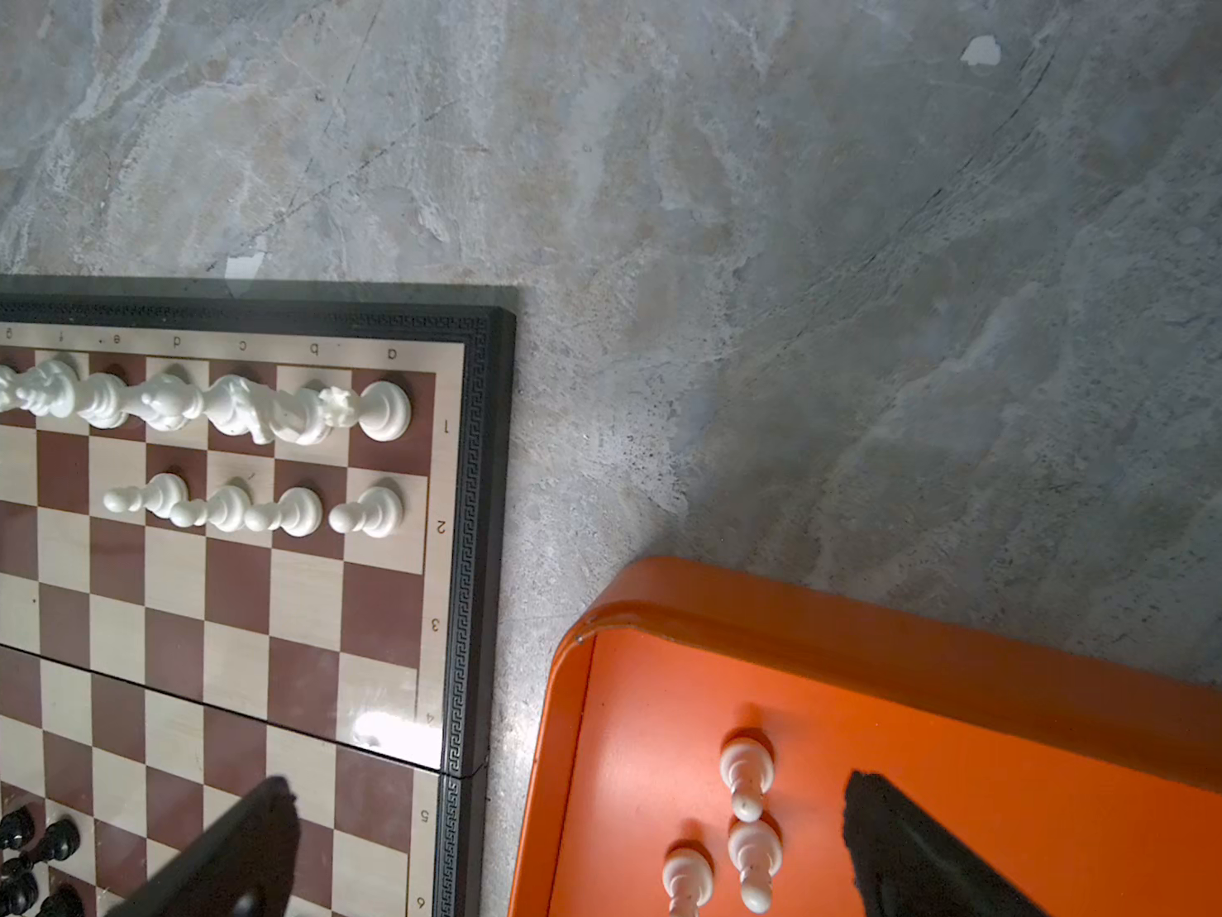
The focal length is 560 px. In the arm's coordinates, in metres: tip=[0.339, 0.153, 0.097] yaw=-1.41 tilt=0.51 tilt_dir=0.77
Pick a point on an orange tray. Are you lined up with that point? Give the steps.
Orange tray: pixel (1143, 794)
Going straight down, the gripper lands at: (642, 642)
Error right in the image ≈ 0.128 m
Error up in the image ≈ -0.027 m
Image right, in the arm's axes = (cos(yaw), sin(yaw)) = (cos(-1.41), sin(-1.41)) = (0.160, -0.987)
Image up, in the arm's axes = (-sin(yaw), cos(yaw)) = (0.987, 0.160)
Move = error right × image right + error up × image up = 0.128 × (0.160, -0.987) + (-0.027) × (0.987, 0.160) = (-0.006, -0.131) m
Goal = tip + move = (0.339, 0.153) + (-0.006, -0.131) = (0.333, 0.022) m
Length of the move = √((-0.006)² + (-0.131)²) = 0.131 m
Lined up (within 0.02 m)? 0.131 ≥ 0.02, so no
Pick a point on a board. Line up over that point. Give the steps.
Board: pixel (155, 663)
Going straight down, the gripper lands at: (642, 642)
Error right in the image ≈ -0.195 m
Error up in the image ≈ -0.023 m
Image right, in the arm's axes = (cos(yaw), sin(yaw)) = (cos(-1.41), sin(-1.41)) = (0.160, -0.987)
Image up, in the arm's axes = (-sin(yaw), cos(yaw)) = (0.987, 0.160)
Move = error right × image right + error up × image up = -0.195 × (0.160, -0.987) + (-0.023) × (0.987, 0.160) = (-0.054, 0.189) m
Goal = tip + move = (0.339, 0.153) + (-0.054, 0.189) = (0.285, 0.342) m
Length of the move = √((-0.054)² + 0.189²) = 0.197 m
Lined up before the move (within 0.02 m)? 0.197 ≥ 0.02, so no
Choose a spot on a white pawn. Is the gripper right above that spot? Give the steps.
White pawn: pixel (685, 873)
Going straight down, the gripper lands at: (642, 642)
Error right in the image ≈ 0.014 m
Error up in the image ≈ -0.065 m
Image right, in the arm's axes = (cos(yaw), sin(yaw)) = (cos(-1.41), sin(-1.41)) = (0.160, -0.987)
Image up, in the arm's axes = (-sin(yaw), cos(yaw)) = (0.987, 0.160)
Move = error right × image right + error up × image up = 0.014 × (0.160, -0.987) + (-0.065) × (0.987, 0.160) = (-0.062, -0.024) m
Goal = tip + move = (0.339, 0.153) + (-0.062, -0.024) = (0.277, 0.129) m
Length of the move = √((-0.062)² + (-0.024)²) = 0.066 m
Lined up (within 0.02 m)? 0.066 ≥ 0.02, so no
